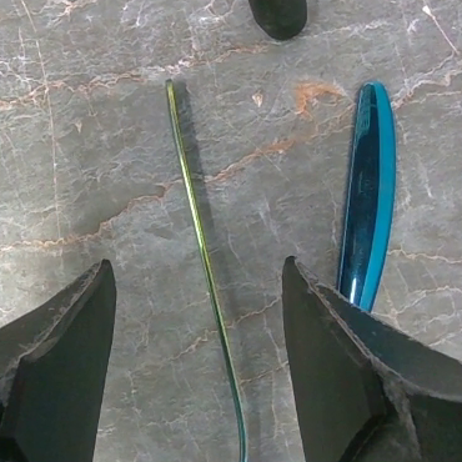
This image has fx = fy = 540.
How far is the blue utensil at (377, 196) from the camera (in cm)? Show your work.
Physical size: about 1.7 cm
Edge pixels: (346, 193), (395, 198)
Size in the image = sqrt((395 - 346)^2 + (198 - 193)^2) = 49 px
Depth = focal length * physical size / size in the image = 540 * 1.7 / 49 = 18.7 cm
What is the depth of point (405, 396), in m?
0.060
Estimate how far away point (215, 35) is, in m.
0.214
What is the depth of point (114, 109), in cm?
21.7
